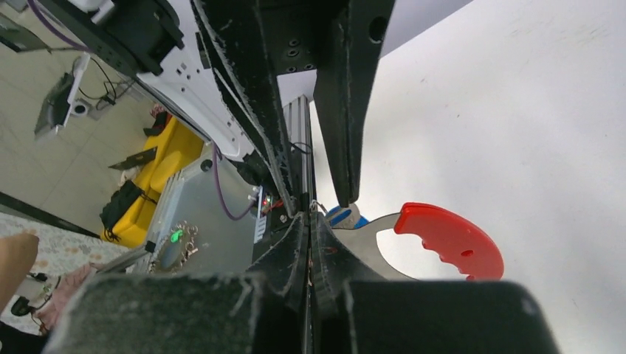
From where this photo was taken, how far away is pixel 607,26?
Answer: Close to 43.8 cm.
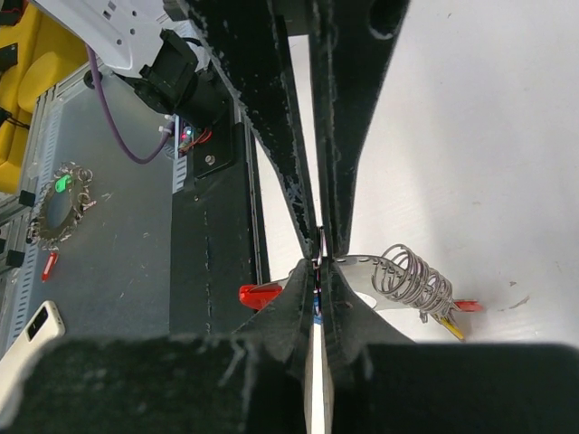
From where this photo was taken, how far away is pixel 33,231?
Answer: Close to 75.0 cm.
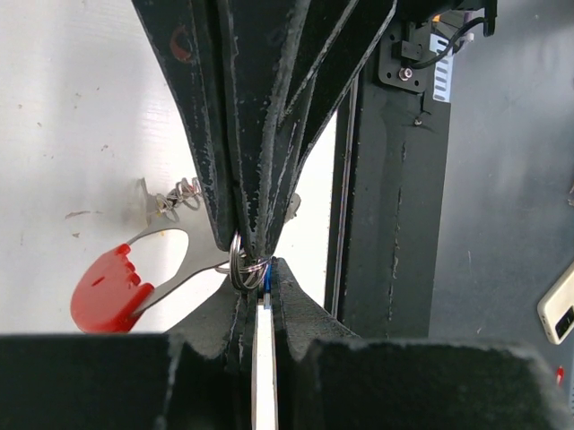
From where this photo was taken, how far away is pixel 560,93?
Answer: Close to 57.7 cm.
